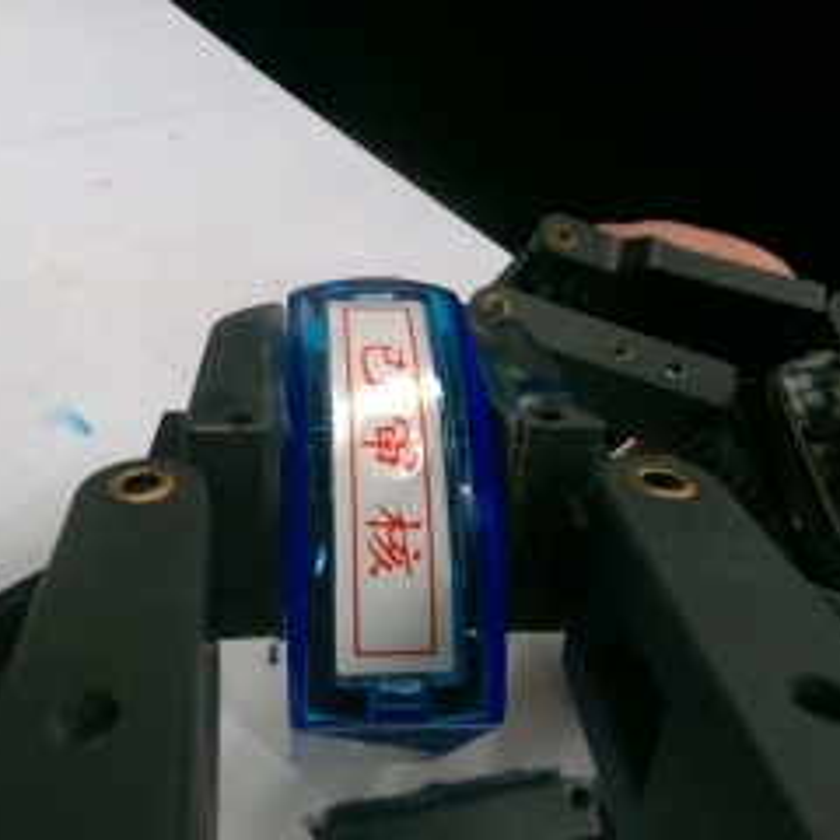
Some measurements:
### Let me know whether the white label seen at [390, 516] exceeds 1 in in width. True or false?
False.

